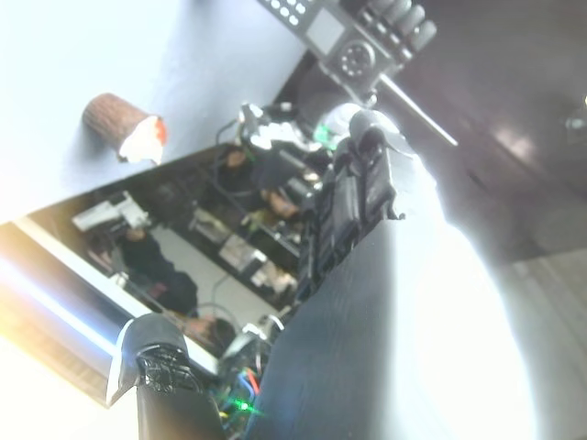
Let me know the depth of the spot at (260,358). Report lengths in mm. Approximately 493 millimetres.
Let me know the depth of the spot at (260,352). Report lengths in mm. Approximately 498 millimetres.
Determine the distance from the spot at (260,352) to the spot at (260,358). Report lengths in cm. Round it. Roughly 1 centimetre in a straight line.
